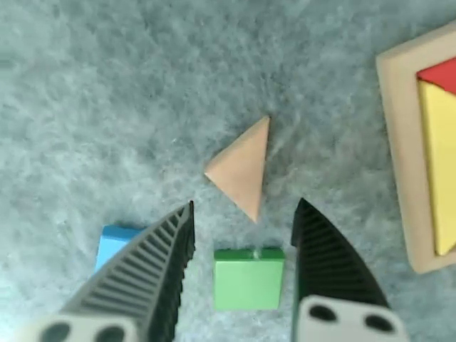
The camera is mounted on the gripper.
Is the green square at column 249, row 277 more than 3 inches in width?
no
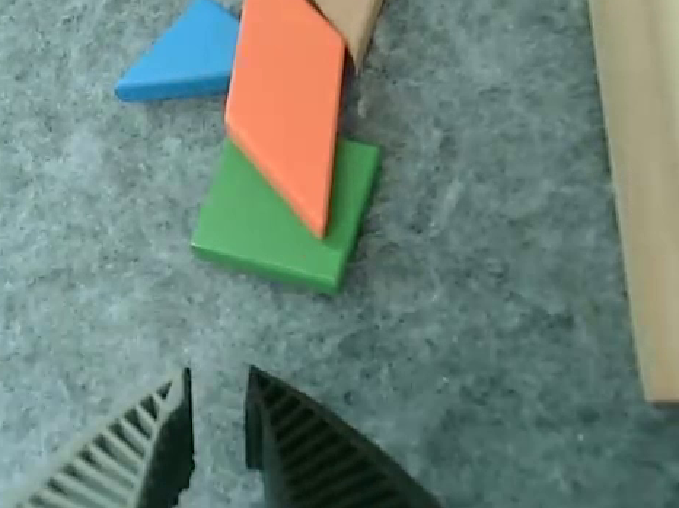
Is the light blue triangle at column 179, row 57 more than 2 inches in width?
no
